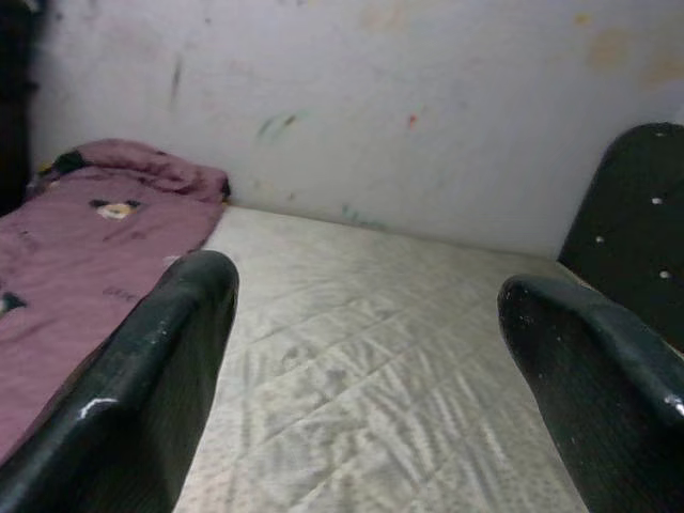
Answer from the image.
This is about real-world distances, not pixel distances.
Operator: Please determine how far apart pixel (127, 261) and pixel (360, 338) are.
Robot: Roughly 51.3 centimeters in a straight line.
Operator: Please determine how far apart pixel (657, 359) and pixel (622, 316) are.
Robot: Roughly 1.0 centimeters in a straight line.
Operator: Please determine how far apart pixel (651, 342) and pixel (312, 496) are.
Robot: Roughly 57.7 centimeters in a straight line.
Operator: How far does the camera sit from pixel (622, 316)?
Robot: Maybe 7.2 centimeters.
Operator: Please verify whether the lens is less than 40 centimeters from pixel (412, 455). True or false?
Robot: false
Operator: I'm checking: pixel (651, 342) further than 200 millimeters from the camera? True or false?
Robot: false
